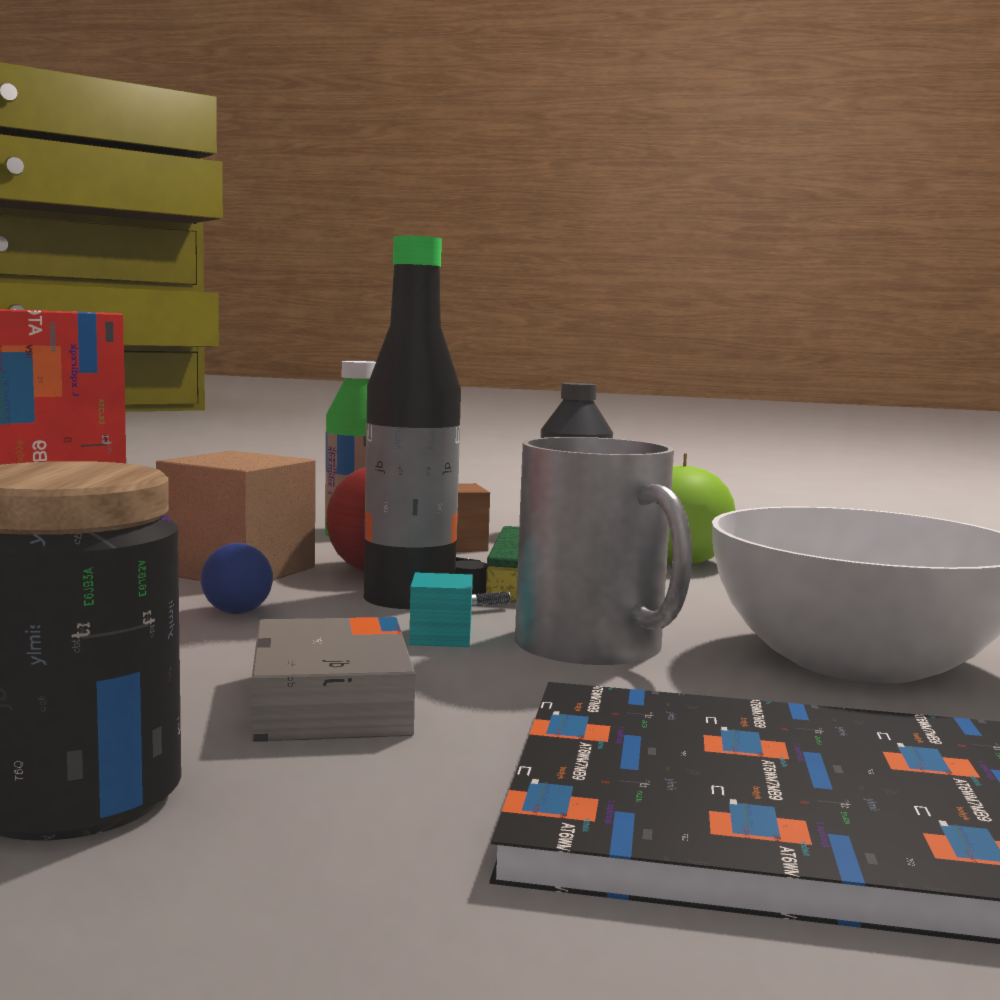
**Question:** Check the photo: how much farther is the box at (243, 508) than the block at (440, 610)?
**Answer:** 104 mm.

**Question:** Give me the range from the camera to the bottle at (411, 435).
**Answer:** 653 mm.

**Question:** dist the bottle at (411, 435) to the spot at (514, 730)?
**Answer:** 234 mm.

